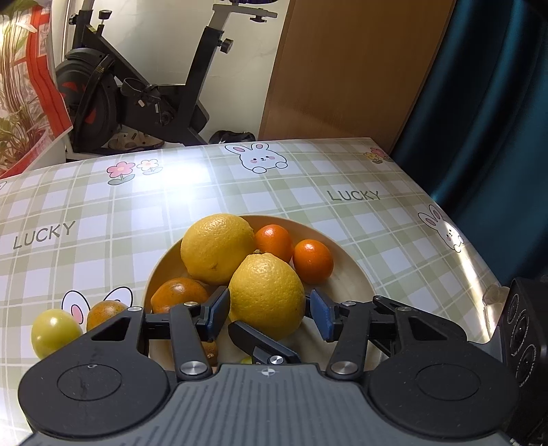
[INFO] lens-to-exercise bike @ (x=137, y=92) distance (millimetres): 594
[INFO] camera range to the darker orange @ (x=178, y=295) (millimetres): 159
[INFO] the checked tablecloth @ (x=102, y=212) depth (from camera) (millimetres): 241
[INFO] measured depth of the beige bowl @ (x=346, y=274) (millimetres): 231
